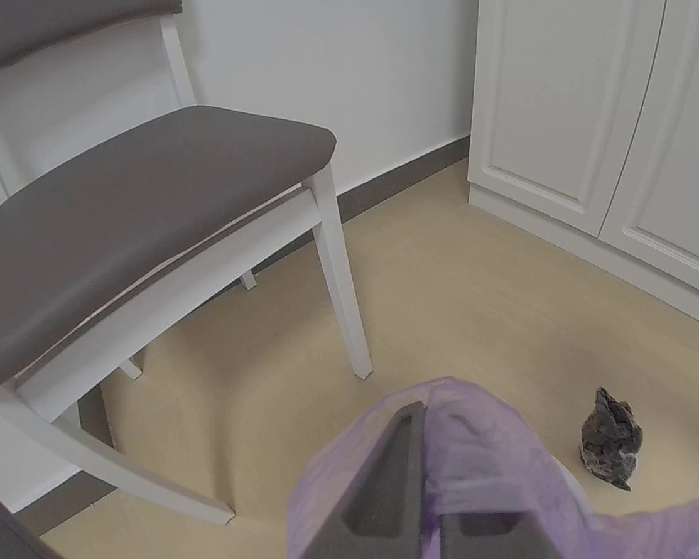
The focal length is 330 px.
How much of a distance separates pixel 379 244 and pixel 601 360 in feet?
1.937

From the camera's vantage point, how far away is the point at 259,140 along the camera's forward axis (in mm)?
299

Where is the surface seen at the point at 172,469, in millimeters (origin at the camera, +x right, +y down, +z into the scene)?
(-319, 330, 512)

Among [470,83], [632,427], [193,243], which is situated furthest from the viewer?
[470,83]

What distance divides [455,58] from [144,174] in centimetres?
96.6

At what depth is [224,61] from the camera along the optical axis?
0.527 meters

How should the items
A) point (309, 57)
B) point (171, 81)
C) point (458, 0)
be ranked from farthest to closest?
1. point (458, 0)
2. point (309, 57)
3. point (171, 81)

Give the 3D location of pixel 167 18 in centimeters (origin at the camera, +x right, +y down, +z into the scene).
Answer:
(-31.6, -39.6, 39.9)

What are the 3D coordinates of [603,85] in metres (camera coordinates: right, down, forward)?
(0.470, -0.368, 0.422)

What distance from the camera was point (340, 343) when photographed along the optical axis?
65.3cm

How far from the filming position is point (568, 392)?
481 millimetres

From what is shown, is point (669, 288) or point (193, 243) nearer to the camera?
point (193, 243)

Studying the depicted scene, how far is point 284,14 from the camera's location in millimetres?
527

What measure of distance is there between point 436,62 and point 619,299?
32.90 inches

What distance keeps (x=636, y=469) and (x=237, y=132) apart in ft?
2.436

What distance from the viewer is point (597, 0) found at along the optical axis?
0.334 meters

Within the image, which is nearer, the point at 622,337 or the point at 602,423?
the point at 602,423

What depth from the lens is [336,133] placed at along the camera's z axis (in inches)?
30.21

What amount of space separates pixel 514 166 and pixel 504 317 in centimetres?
38.7

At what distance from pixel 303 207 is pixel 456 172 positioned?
0.921 metres

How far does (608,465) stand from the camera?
0.310 metres

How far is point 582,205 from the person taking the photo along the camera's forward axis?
60.3cm
